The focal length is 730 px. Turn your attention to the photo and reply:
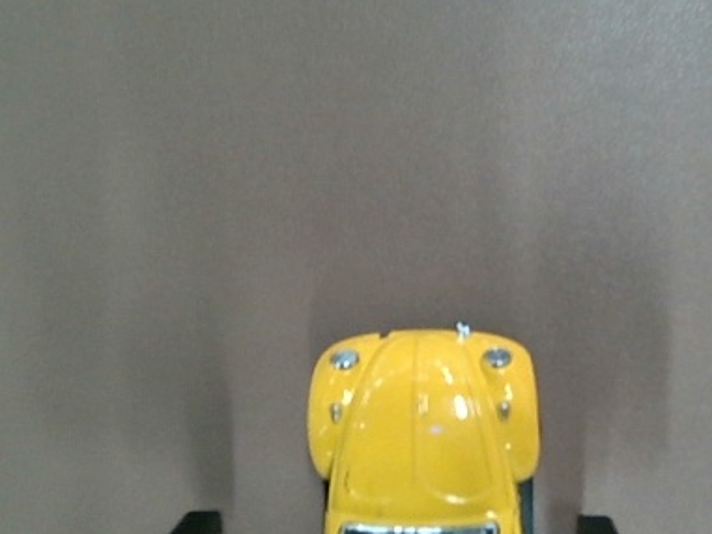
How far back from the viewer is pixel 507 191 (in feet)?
0.513

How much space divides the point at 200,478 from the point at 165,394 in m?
0.021

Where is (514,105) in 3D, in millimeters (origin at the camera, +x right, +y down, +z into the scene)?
(35, -35, 155)

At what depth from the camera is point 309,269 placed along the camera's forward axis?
164 mm

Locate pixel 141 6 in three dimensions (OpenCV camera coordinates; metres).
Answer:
(-0.047, -0.058, 0.168)

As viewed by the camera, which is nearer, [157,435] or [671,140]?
[671,140]

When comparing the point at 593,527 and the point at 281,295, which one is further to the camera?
the point at 281,295

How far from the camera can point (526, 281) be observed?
0.513 ft

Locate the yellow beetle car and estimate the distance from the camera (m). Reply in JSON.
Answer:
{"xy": [421, 516], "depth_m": 0.128}

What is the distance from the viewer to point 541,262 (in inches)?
6.13

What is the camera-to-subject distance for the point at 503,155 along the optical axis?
0.512 ft

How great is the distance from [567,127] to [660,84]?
0.022 m

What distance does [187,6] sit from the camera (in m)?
0.166

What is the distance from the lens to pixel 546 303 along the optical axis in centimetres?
15.6

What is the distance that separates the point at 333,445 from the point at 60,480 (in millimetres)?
74

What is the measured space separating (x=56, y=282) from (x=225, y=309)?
39 mm

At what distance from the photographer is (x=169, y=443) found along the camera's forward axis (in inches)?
6.71
